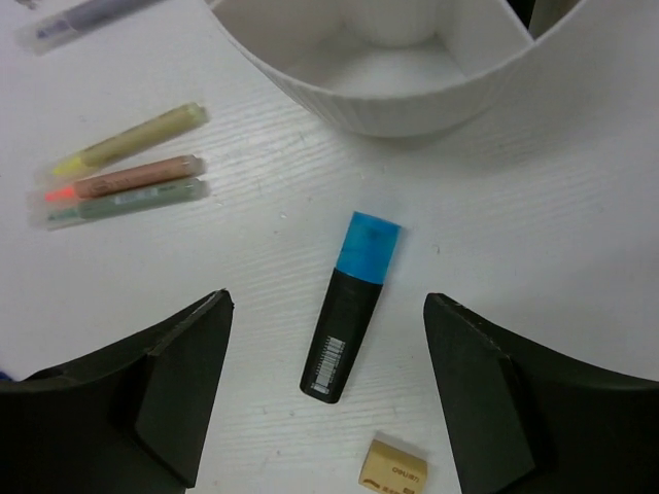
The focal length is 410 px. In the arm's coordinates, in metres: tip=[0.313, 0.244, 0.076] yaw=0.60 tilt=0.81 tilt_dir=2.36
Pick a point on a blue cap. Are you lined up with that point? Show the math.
Blue cap: pixel (367, 251)
Where the gripper would land if it went straight down: (351, 277)
Error right in the image ≈ 0.008 m
Error up in the image ≈ 0.013 m
Image right, in the arm's axes = (cos(yaw), sin(yaw)) = (cos(0.60), sin(0.60)) = (0.825, 0.565)
Image up, in the arm's axes = (-sin(yaw), cos(yaw)) = (-0.565, 0.825)
Move = error right * image right + error up * image up = 0.008 * (0.825, 0.565) + 0.013 * (-0.565, 0.825) = (-0.001, 0.015) m
Goal = tip + move = (0.313, 0.244) + (-0.001, 0.015) = (0.312, 0.259) m
Distance to move = sqrt((-0.001)^2 + 0.015^2) = 0.015 m
Lined up (within 0.02 m)? 0.015 < 0.02, so yes
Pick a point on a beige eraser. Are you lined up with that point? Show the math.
Beige eraser: pixel (389, 470)
Where the gripper would land if it went straight down: (351, 277)
Error right in the image ≈ 0.020 m
Error up in the image ≈ -0.104 m
Image right, in the arm's axes = (cos(yaw), sin(yaw)) = (cos(0.60), sin(0.60)) = (0.825, 0.565)
Image up, in the arm's axes = (-sin(yaw), cos(yaw)) = (-0.565, 0.825)
Move = error right * image right + error up * image up = 0.020 * (0.825, 0.565) + (-0.104) * (-0.565, 0.825) = (0.075, -0.074) m
Goal = tip + move = (0.313, 0.244) + (0.075, -0.074) = (0.388, 0.170) m
Distance to move = sqrt(0.075^2 + (-0.074)^2) = 0.105 m
Lined up (within 0.02 m)? 0.105 >= 0.02, so no
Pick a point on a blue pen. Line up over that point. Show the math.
Blue pen: pixel (65, 26)
Where the gripper would land if it went straight down: (351, 277)
Error right in the image ≈ -0.182 m
Error up in the image ≈ 0.152 m
Image right, in the arm's axes = (cos(yaw), sin(yaw)) = (cos(0.60), sin(0.60)) = (0.825, 0.565)
Image up, in the arm's axes = (-sin(yaw), cos(yaw)) = (-0.565, 0.825)
Move = error right * image right + error up * image up = -0.182 * (0.825, 0.565) + 0.152 * (-0.565, 0.825) = (-0.236, 0.023) m
Goal = tip + move = (0.313, 0.244) + (-0.236, 0.023) = (0.077, 0.267) m
Distance to move = sqrt((-0.236)^2 + 0.023^2) = 0.237 m
Lined up before the move (within 0.02 m)? 0.237 >= 0.02, so no
